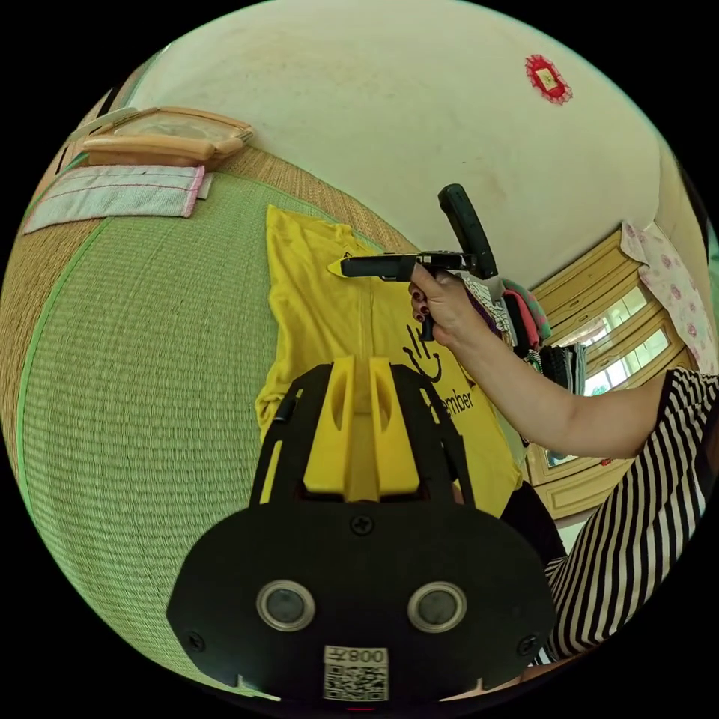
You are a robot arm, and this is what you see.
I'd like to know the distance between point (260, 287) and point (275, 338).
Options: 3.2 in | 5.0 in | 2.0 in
3.2 in
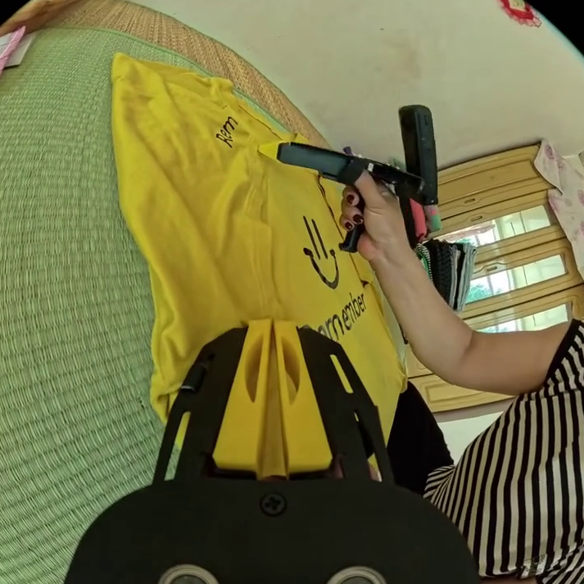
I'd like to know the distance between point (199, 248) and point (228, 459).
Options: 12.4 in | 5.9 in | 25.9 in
5.9 in
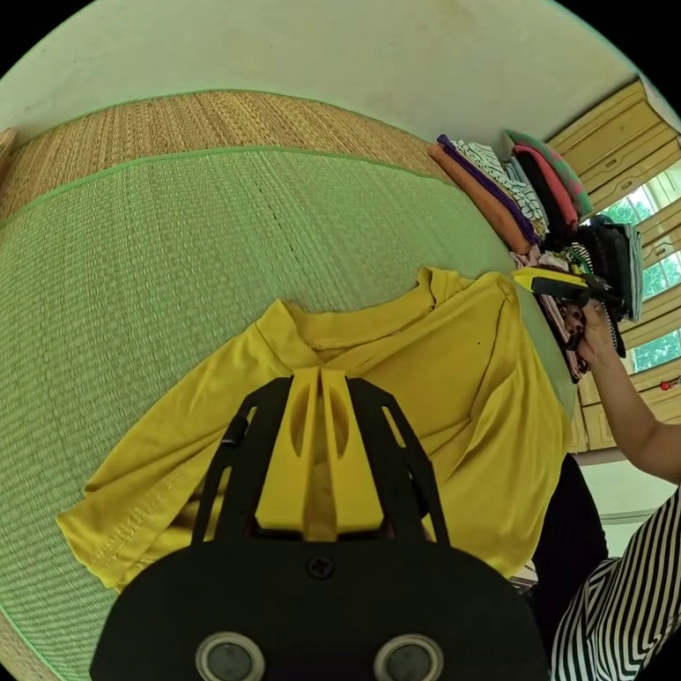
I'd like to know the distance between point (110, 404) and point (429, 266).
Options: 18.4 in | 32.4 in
18.4 in
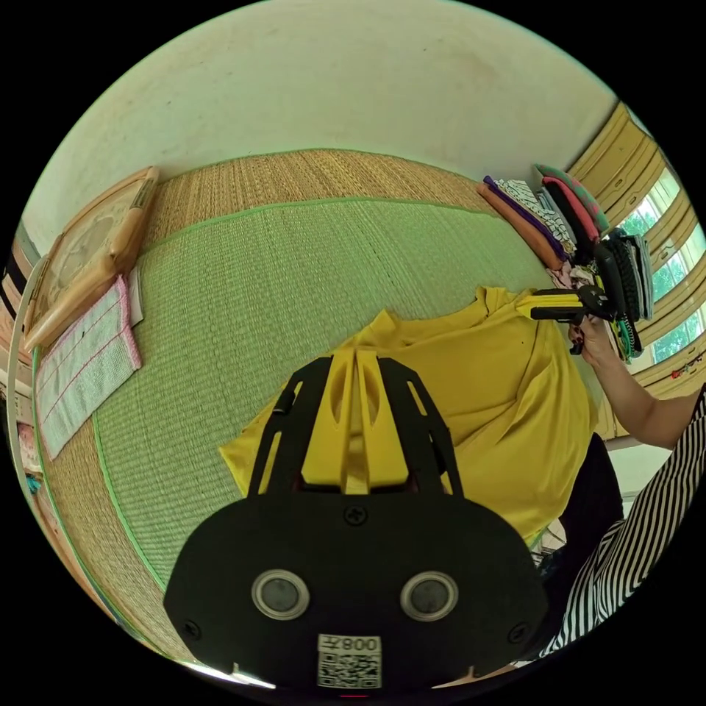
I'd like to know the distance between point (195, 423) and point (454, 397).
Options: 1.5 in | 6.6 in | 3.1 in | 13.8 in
13.8 in
